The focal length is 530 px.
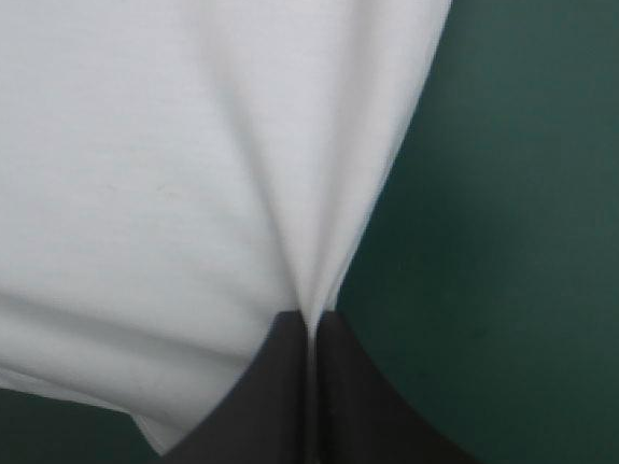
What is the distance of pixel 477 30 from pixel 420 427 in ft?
0.636

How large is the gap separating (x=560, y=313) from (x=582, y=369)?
26 mm

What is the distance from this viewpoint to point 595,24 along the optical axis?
0.707 feet

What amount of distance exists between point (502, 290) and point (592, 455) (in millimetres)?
80

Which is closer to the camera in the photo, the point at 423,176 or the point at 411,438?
the point at 411,438

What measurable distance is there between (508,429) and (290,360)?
18.6cm

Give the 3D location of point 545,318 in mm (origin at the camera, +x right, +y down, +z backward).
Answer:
(102, 37, -235)

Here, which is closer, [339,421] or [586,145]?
[339,421]

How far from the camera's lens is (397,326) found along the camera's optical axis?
9.80 inches

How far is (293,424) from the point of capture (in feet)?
0.258

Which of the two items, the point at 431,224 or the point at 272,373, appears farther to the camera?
the point at 431,224

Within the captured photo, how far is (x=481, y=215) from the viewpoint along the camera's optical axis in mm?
234

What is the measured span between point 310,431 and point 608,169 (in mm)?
177

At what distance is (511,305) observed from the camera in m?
0.237

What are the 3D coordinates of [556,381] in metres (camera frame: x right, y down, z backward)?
(0.107, 0.065, -0.238)

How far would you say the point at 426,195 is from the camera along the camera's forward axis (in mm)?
236

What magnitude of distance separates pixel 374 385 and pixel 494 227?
6.46 inches

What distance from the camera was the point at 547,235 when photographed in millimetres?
230

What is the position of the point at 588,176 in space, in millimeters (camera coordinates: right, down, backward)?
(116, -23, -224)

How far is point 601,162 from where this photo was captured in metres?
0.222

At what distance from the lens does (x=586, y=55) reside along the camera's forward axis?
0.714 ft
